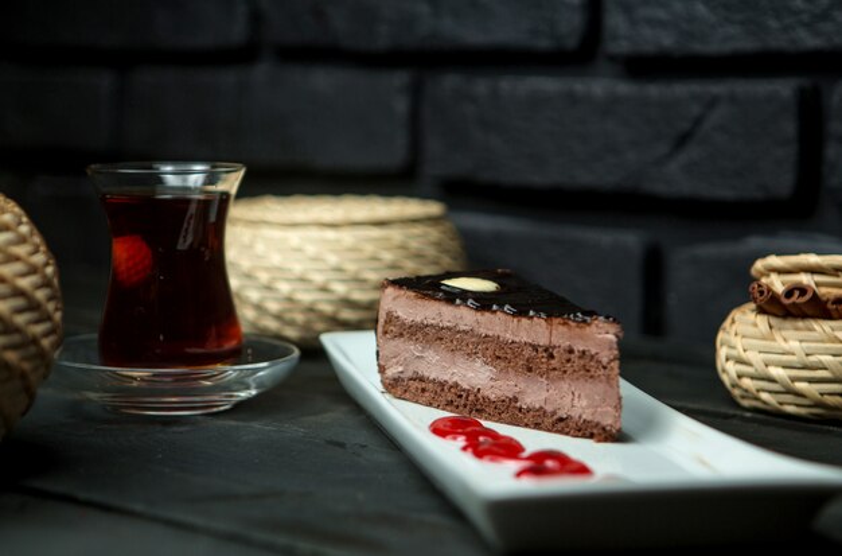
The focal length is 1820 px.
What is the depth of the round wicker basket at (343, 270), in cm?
99.2
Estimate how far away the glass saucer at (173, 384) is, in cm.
85.5
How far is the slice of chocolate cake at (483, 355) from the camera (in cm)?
85.6
